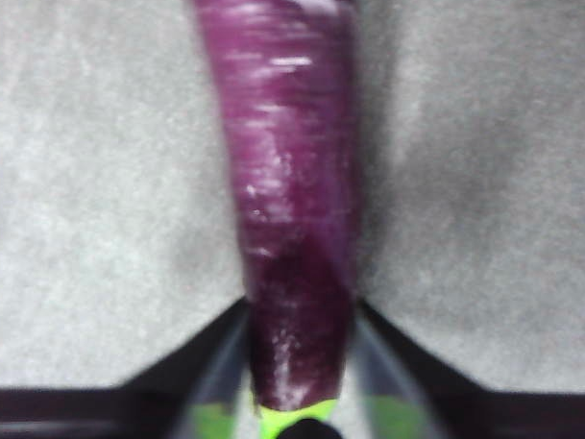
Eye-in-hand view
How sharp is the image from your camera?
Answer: Blurry and grainy
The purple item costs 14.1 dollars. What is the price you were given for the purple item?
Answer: The purple item costs 14.1 dollars.
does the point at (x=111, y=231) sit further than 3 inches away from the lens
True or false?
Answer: True.
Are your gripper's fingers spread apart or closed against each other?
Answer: Your gripper's fingers are spread apart, one on each side of the view.
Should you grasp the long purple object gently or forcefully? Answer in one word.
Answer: Gently
